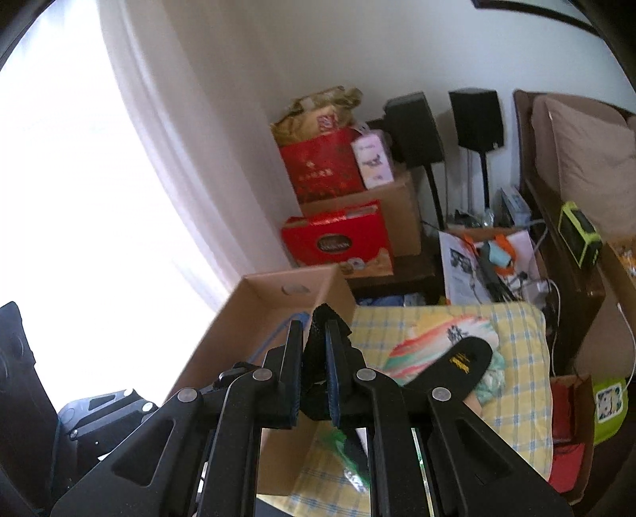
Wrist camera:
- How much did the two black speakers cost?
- Can't tell from the photo.
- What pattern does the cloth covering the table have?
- A checked pattern.
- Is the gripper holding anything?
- No, it doesn't appear to be holding anything.
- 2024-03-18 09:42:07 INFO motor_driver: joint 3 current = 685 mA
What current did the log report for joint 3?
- The log reported a current of 685 mA for joint 3.
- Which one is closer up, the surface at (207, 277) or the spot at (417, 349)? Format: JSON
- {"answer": "spot at (417, 349)"}
